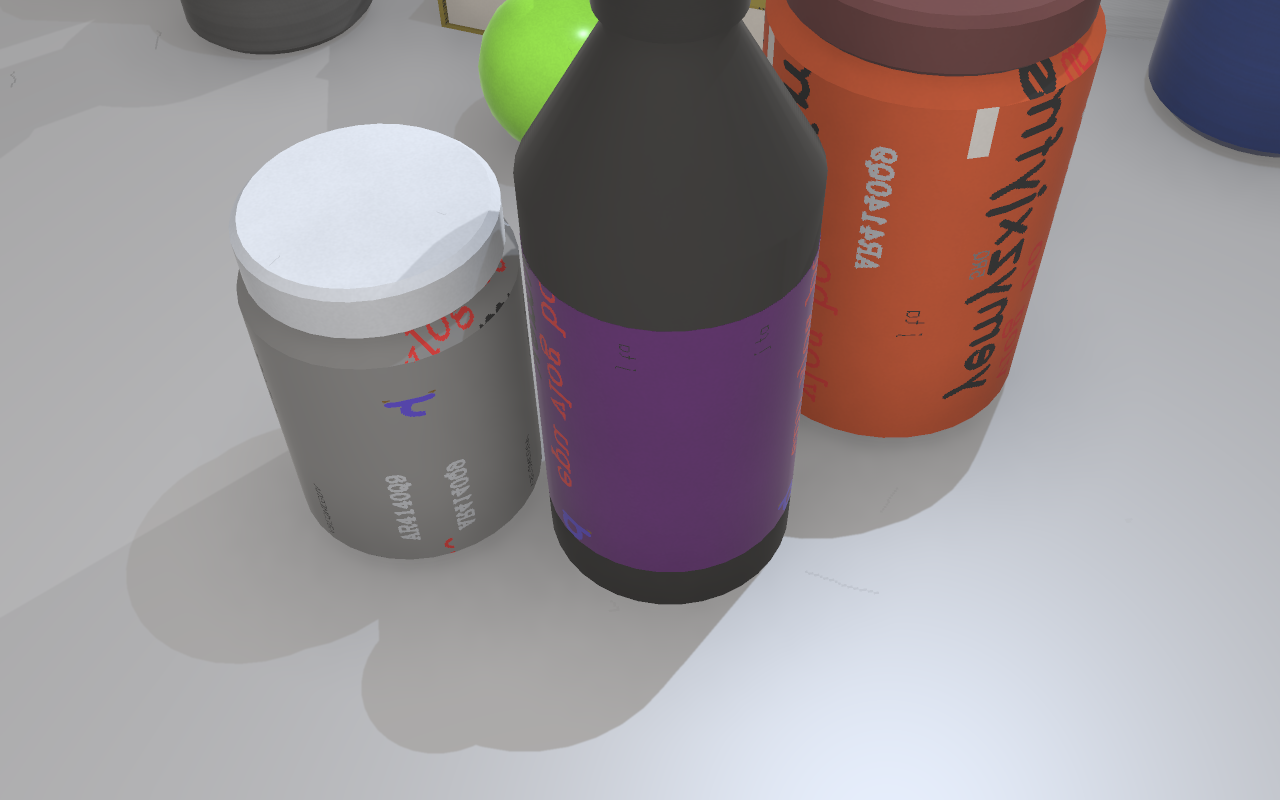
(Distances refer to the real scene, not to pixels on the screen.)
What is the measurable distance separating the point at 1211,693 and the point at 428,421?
201 mm

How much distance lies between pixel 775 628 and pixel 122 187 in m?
0.28

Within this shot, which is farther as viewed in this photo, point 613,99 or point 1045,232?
point 1045,232

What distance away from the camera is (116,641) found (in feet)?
1.10

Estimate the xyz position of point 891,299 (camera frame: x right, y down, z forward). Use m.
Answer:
(0.063, -0.025, 0.328)

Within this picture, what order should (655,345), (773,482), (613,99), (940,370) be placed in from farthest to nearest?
(940,370)
(773,482)
(655,345)
(613,99)

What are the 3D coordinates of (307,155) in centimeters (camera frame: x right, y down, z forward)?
(-7.8, -5.7, 30.6)

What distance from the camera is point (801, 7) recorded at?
11.52 inches

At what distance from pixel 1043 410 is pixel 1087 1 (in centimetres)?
13.6

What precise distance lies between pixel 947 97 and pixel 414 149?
122mm

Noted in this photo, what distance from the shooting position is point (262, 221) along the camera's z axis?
0.29m

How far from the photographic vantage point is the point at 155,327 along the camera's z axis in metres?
0.41

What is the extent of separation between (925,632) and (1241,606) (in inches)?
3.24

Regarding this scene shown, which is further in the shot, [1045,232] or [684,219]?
[1045,232]

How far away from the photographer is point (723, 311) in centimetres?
26.1

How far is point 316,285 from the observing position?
0.907 feet

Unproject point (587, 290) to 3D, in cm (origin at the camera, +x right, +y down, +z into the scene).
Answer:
(-1.0, -2.2, 26.1)

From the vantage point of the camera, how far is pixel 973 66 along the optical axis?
27.9cm

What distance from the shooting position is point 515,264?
1.011 feet

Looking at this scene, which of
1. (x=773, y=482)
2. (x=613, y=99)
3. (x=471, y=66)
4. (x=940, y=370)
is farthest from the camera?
(x=471, y=66)

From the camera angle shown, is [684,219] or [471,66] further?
[471,66]

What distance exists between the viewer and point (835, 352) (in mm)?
348

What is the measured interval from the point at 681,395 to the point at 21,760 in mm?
183
